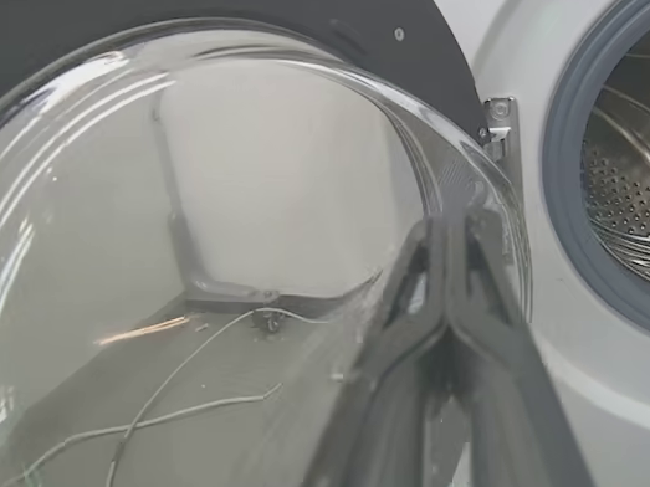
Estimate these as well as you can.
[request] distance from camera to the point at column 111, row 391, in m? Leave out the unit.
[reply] 0.273
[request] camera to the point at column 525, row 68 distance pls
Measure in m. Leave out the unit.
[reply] 0.458
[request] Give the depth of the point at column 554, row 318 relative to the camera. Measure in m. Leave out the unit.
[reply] 0.529
